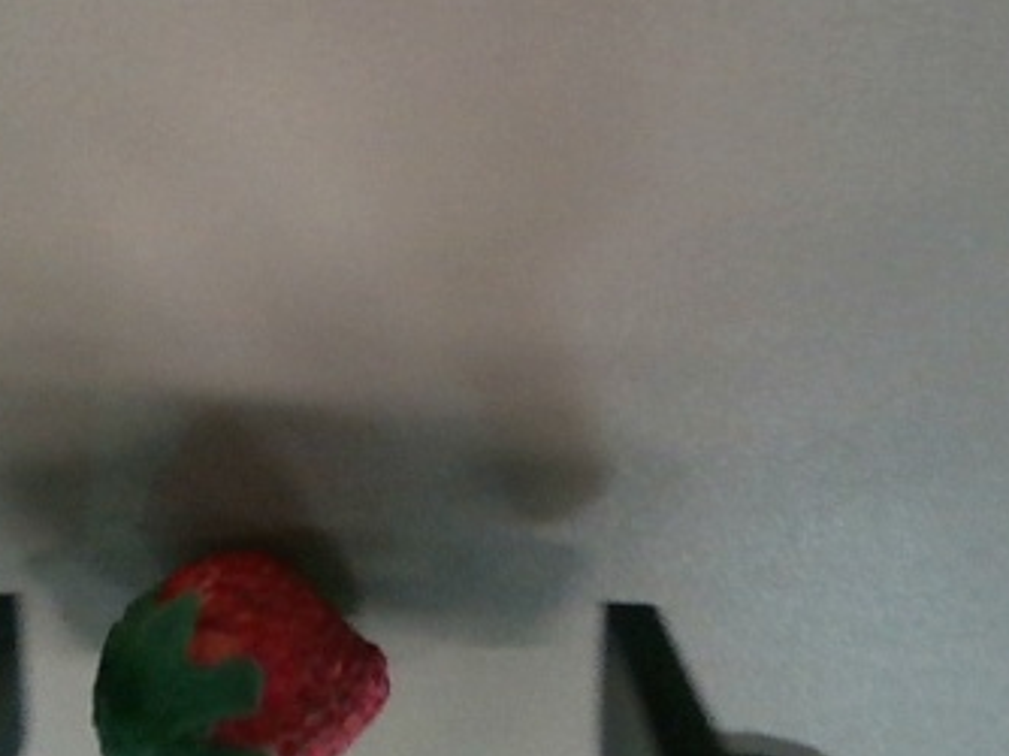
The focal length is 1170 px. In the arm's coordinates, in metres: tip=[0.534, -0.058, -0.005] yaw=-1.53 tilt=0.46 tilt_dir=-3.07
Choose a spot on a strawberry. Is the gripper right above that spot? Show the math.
Strawberry: pixel (240, 681)
Where the gripper would land: (320, 642)
Offset right in the image ≈ -0.008 m
Offset up in the image ≈ 0.022 m, after correcting for the viewing angle (in raw pixels, the point is below the landing spot)
Image right, in the arm's axes = (cos(yaw), sin(yaw)) = (cos(-1.53), sin(-1.53)) = (0.041, -0.999)
Image up, in the arm's axes = (-sin(yaw), cos(yaw)) = (0.999, 0.041)
Move = offset right × image right + offset up × image up = -0.008 × (0.041, -0.999) + 0.022 × (0.999, 0.041) = (0.022, 0.009) m
Goal = tip + move = (0.534, -0.058) + (0.022, 0.009) = (0.556, -0.049) m
Length of the move = √(0.022² + 0.009²) = 0.024 m
Lined up (within 0.02 m)? 0.024 ≥ 0.02, so no
